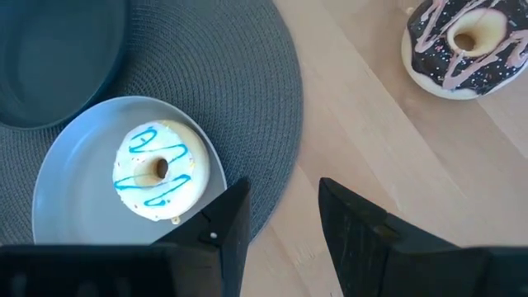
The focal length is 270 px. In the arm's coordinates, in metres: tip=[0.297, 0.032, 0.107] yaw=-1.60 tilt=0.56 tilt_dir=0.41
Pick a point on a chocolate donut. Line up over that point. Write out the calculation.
Chocolate donut: at (462, 41)
Spot straight below the gripper: (313, 191)
Error right in the image ≈ 0.116 m
Error up in the image ≈ 0.113 m
Image right, in the arm's axes = (cos(yaw), sin(yaw)) = (cos(-1.60), sin(-1.60)) = (-0.029, -1.000)
Image up, in the arm's axes = (-sin(yaw), cos(yaw)) = (1.000, -0.029)
Move = error right × image right + error up × image up = 0.116 × (-0.029, -1.000) + 0.113 × (1.000, -0.029) = (0.110, -0.119) m
Target = tip + move = (0.297, 0.032) + (0.110, -0.119) = (0.407, -0.087) m
Length of the move = √(0.110² + (-0.119)²) = 0.162 m
Lined up to begin with (within 0.02 m)? 0.162 ≥ 0.02, so no
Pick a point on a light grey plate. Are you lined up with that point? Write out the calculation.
Light grey plate: at (66, 190)
Spot straight below the gripper: (313, 191)
Error right in the image ≈ -0.246 m
Error up in the image ≈ -0.001 m
Image right, in the arm's axes = (cos(yaw), sin(yaw)) = (cos(-1.60), sin(-1.60)) = (-0.029, -1.000)
Image up, in the arm's axes = (-sin(yaw), cos(yaw)) = (1.000, -0.029)
Move = error right × image right + error up × image up = -0.246 × (-0.029, -1.000) + (-0.001) × (1.000, -0.029) = (0.006, 0.246) m
Target = tip + move = (0.297, 0.032) + (0.006, 0.246) = (0.303, 0.278) m
Length of the move = √(0.006² + 0.246²) = 0.246 m
Lined up (within 0.02 m)? 0.246 ≥ 0.02, so no
